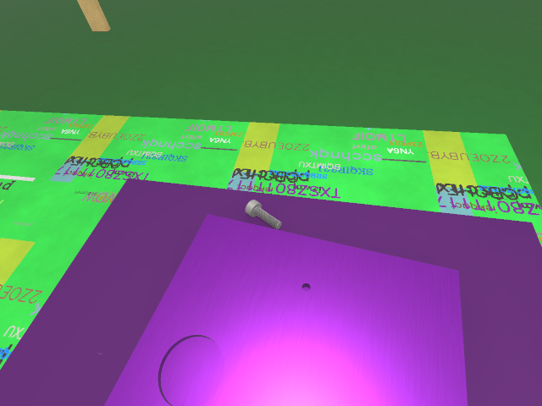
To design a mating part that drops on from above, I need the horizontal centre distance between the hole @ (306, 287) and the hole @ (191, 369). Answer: Roughly 9 centimetres.
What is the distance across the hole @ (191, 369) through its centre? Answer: Roughly 4 centimetres.
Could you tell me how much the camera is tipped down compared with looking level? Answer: Roughly 51 degrees.
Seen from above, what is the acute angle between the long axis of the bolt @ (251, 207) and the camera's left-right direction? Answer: Roughly 41 degrees.
